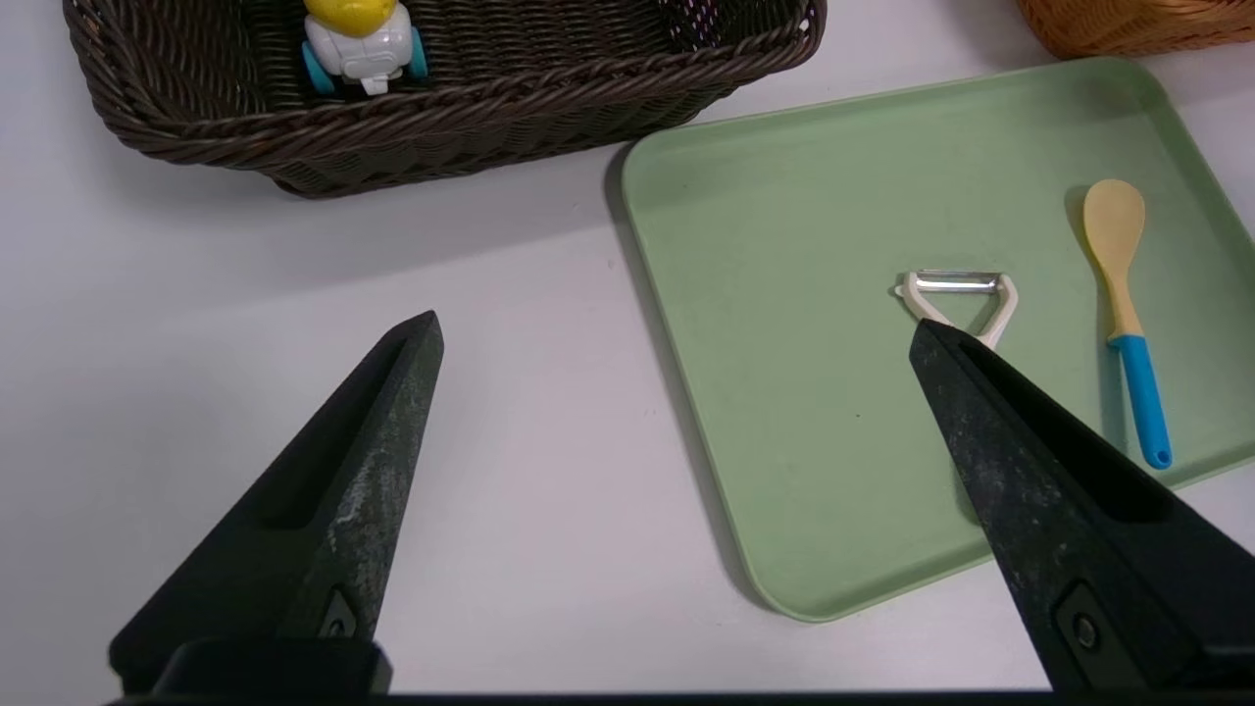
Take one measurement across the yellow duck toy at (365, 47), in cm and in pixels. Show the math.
Real span ≈ 5.6 cm
Edge pixels: (302, 47), (422, 47)
Apparent span = 422 - 302 = 120 px
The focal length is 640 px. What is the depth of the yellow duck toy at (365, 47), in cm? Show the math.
Distance from the camera = focal length × real span / apparent span = 640 × 5.6 / 120 = 29.9 cm
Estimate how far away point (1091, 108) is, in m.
0.423
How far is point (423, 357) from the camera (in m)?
0.112
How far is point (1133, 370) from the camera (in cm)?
35.0
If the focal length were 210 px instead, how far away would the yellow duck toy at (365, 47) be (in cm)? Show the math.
Distance from the camera = focal length × real span / apparent span = 210 × 5.6 / 120 = 9.8 cm
